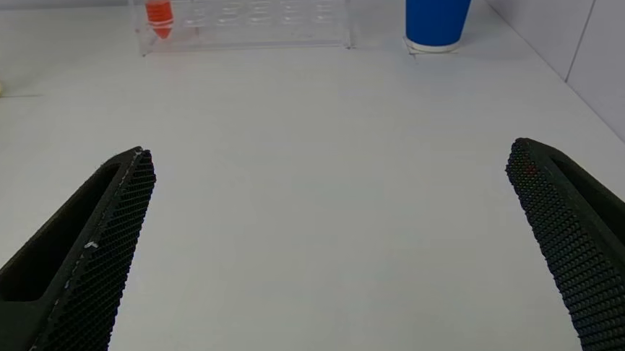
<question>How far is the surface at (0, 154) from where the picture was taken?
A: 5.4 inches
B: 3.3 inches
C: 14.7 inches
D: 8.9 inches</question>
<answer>C</answer>
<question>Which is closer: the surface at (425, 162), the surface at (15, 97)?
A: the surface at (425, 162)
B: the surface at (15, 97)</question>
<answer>A</answer>
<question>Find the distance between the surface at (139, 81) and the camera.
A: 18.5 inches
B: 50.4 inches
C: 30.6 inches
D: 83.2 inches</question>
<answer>A</answer>
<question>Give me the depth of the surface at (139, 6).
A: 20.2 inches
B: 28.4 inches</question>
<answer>A</answer>
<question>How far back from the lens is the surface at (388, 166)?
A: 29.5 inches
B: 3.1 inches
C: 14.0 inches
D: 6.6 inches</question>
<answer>C</answer>
